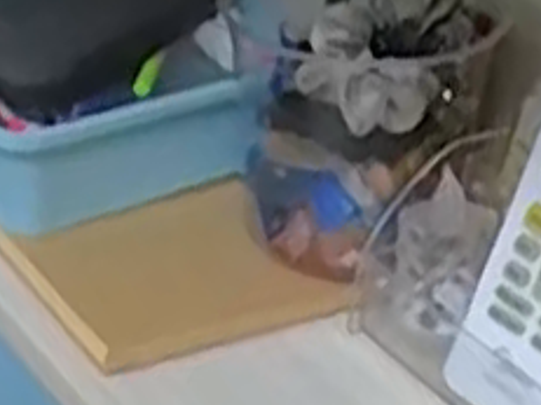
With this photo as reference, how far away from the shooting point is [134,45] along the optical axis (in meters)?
0.64

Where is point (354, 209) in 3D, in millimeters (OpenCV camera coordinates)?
(34, 3, 556)

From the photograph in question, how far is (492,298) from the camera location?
511 millimetres

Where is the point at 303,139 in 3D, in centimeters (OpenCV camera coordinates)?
(1.3, -2.5, 54.5)

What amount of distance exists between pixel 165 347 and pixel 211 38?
0.630 feet

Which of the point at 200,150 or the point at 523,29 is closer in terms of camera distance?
the point at 523,29

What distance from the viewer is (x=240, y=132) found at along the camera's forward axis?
0.61m

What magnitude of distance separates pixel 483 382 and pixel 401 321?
0.152 feet

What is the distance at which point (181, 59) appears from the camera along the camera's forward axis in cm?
66.8

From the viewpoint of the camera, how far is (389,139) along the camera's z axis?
1.756 feet

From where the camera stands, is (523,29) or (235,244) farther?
(235,244)

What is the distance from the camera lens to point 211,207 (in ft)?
2.01

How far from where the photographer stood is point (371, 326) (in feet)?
1.84

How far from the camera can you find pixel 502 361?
50.8cm

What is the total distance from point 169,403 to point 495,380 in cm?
12.5

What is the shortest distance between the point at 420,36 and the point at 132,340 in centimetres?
16.8

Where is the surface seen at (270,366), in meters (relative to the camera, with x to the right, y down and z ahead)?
(0.000, 0.066, 0.551)

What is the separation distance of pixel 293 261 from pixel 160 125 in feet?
0.27

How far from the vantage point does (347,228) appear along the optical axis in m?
0.56

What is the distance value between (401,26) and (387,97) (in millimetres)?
49
